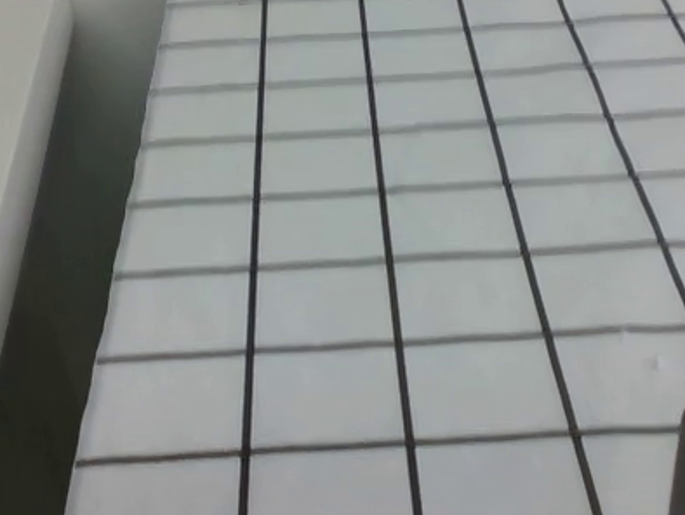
What is the distance between the point at (x=268, y=321) and the point at (x=113, y=421), measured point to point in m? No need to be exact.
0.06
What is the Euclidean distance between the point at (x=214, y=348) and the point at (x=480, y=244) in m? No need to be exact.
0.11
Can you see whether the point at (x=59, y=42) or the point at (x=569, y=310) is farther from the camera?
point at (x=59, y=42)
Give me the depth of the point at (x=480, y=244). [m] No need to be exact.
0.40
